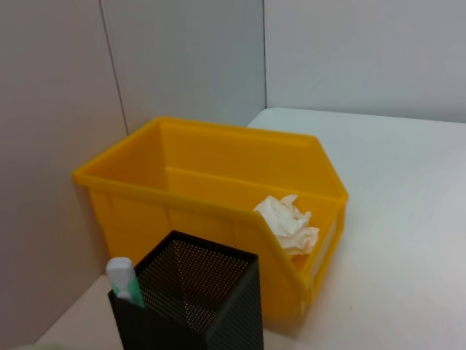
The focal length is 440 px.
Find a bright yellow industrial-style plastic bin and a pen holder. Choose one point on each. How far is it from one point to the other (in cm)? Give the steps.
Bright yellow industrial-style plastic bin: at (193, 178), depth ≈ 50.4 cm
Pen holder: at (199, 284), depth ≈ 33.8 cm
Gap across the image ≈ 8.2 cm
Depth gap = 50.4 - 33.8 = 16.6 cm
Straight-line distance = sqrt(gap across the image^2 + depth gap^2) = sqrt(8.2^2 + 16.6^2) = 18.5 cm
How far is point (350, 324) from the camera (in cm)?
37.7
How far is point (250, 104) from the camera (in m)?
0.764
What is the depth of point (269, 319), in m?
0.388
